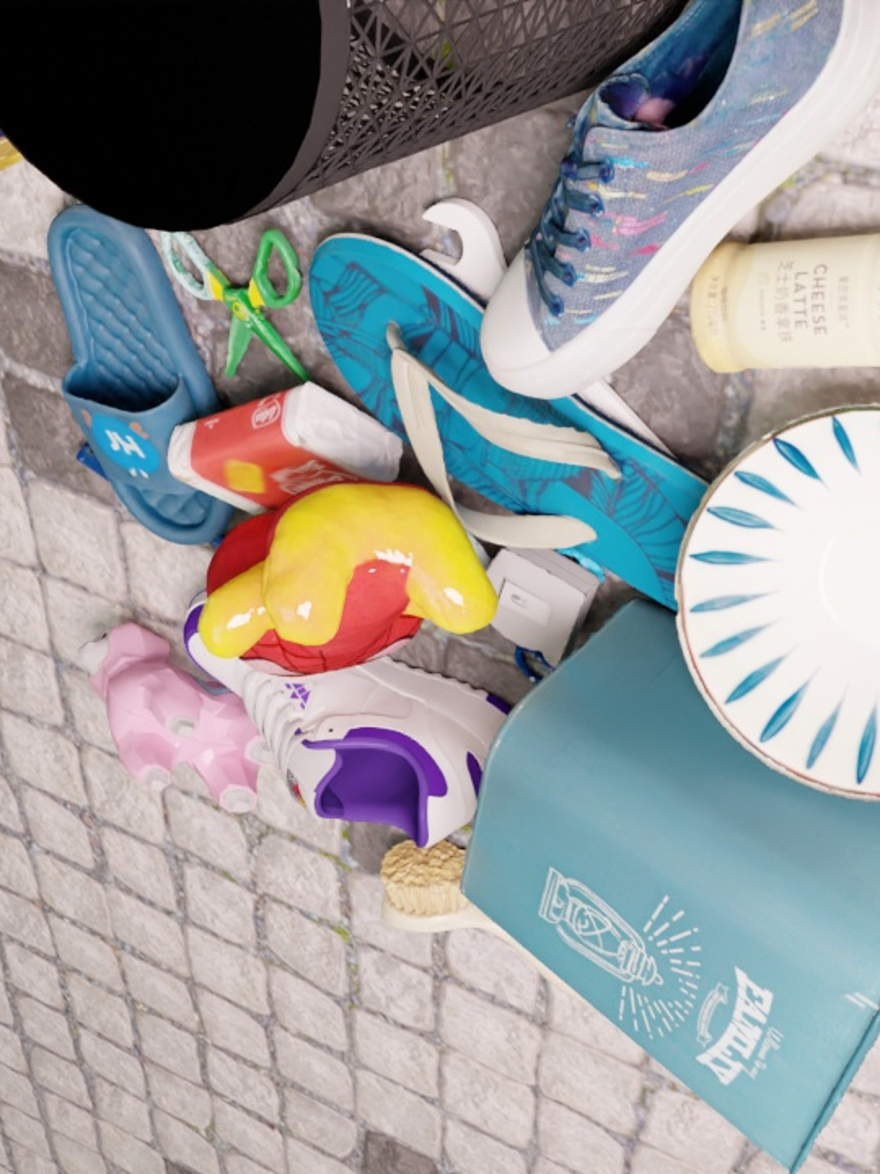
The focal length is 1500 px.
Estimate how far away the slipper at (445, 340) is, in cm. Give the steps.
Edge pixels: (310, 264), (675, 559)
Real span across the view ≈ 23.7 cm
Span in pixels = √((675 - 310)² + (559 - 264)²) = 469 px
Distance from the camera = focal length × real span / span in pixels = 1500 × 23.7 / 469 = 75.8 cm
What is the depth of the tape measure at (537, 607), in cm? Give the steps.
Edge pixels: (536, 549), (536, 681)
Real span across the view ≈ 7.2 cm
Span in pixels = 681 - 549 = 132 px
Distance from the camera = focal length × real span / span in pixels = 1500 × 7.2 / 132 = 81.8 cm
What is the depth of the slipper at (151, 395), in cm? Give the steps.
Edge pixels: (73, 206), (192, 544)
Real span across the view ≈ 21.0 cm
Span in pixels = √((192 - 73)² + (544 - 206)²) = 358 px
Distance from the camera = focal length × real span / span in pixels = 1500 × 21.0 / 358 = 88.0 cm
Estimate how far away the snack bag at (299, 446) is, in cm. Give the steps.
Edge pixels: (171, 473), (381, 424)
Real span across the view ≈ 12.0 cm
Span in pixels = √((381 - 171)² + (473 - 424)²) = 216 px
Distance from the camera = focal length × real span / span in pixels = 1500 × 12.0 / 216 = 83.3 cm
